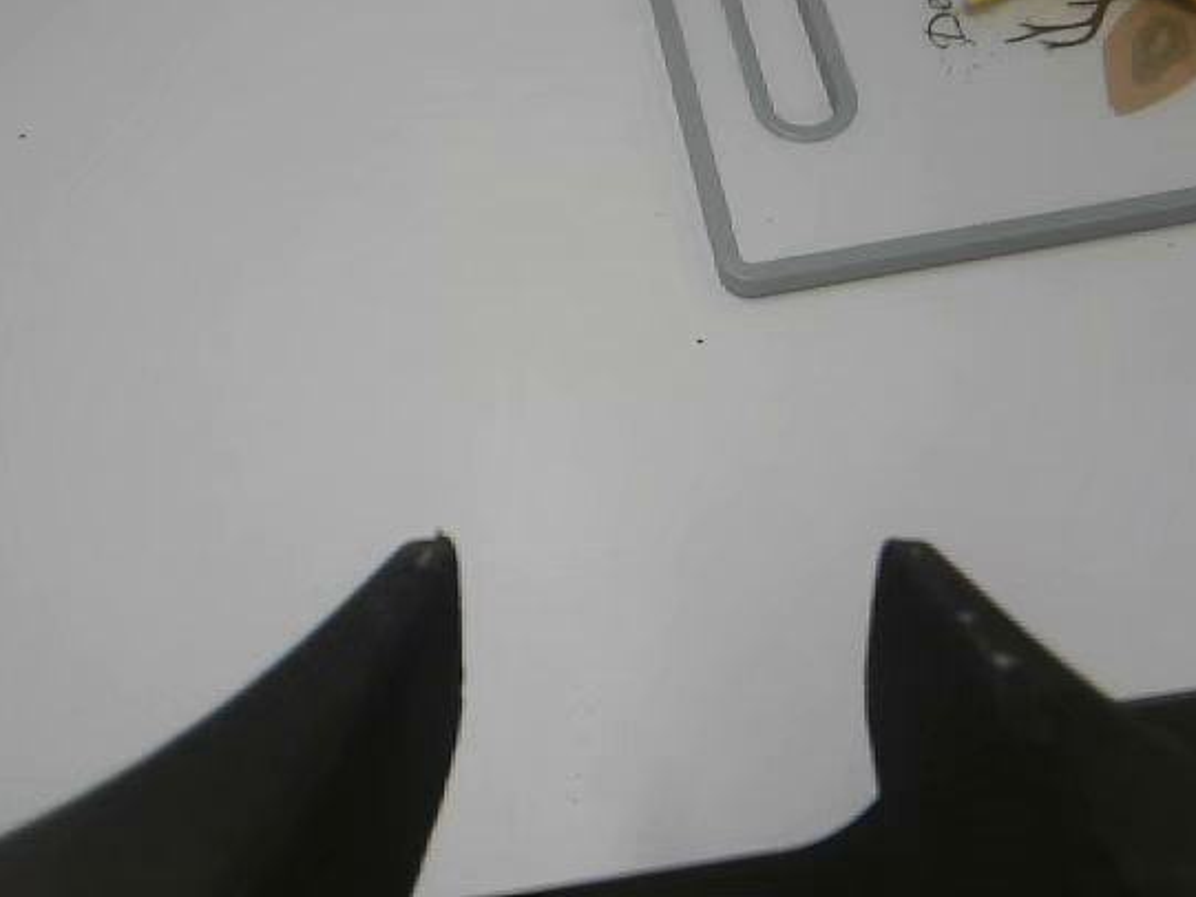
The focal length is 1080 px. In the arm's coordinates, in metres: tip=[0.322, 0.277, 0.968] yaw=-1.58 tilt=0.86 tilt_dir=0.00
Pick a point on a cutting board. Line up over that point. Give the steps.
Cutting board: at (1086, 111)
Going straight down, the gripper lands at: (659, 812)
Gap right in the picture ≈ 0.161 m
Gap up in the picture ≈ 0.243 m
Picture right, in the arm's axes = (cos(yaw), sin(yaw)) = (cos(-1.58), sin(-1.58)) = (-0.009, -1.000)
Picture up, in the arm's axes = (-sin(yaw), cos(yaw)) = (1.000, -0.009)
Move = gap right × picture right + gap up × picture up = 0.161 × (-0.009, -1.000) + 0.243 × (1.000, -0.009) = (0.242, -0.163) m
New position = tip + move = (0.322, 0.277) + (0.242, -0.163) = (0.564, 0.114) m
Length of the move = √(0.242² + (-0.163)²) = 0.292 m
Lined up before the move (within 0.02 m)? 0.292 ≥ 0.02, so no
